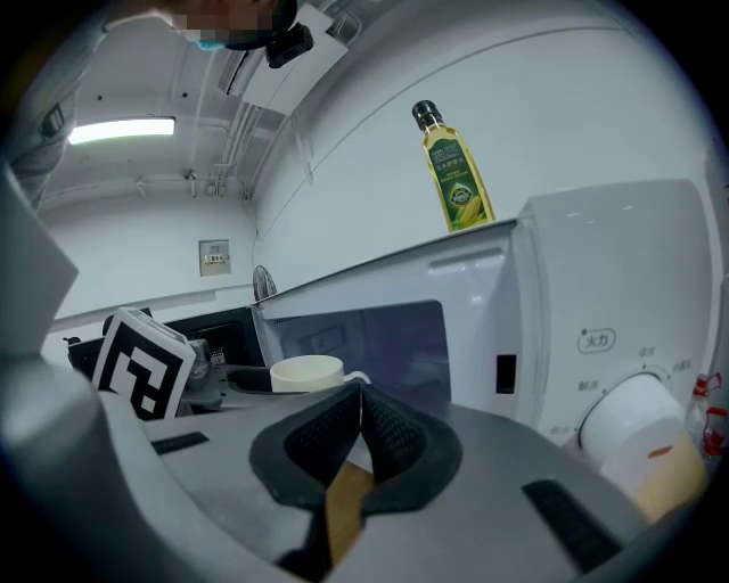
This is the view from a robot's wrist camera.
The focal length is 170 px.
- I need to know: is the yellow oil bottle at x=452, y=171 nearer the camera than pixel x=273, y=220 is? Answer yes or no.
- Yes.
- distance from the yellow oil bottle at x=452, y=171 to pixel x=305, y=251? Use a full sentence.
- As the crow flies, the yellow oil bottle at x=452, y=171 to pixel x=305, y=251 is 149.1 cm.
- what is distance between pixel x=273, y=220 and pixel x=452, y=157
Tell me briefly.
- Straight-line distance, pixel x=273, y=220 to pixel x=452, y=157: 225.7 cm.
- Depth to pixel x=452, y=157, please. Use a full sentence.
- The scene depth at pixel x=452, y=157 is 13.6 cm.
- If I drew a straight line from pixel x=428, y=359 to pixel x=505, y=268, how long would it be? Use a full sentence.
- The vector from pixel x=428, y=359 to pixel x=505, y=268 has a length of 34.5 cm.
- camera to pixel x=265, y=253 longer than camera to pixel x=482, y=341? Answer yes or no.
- Yes.
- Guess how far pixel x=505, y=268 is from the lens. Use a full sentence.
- Pixel x=505, y=268 is at a depth of 6.5 cm.
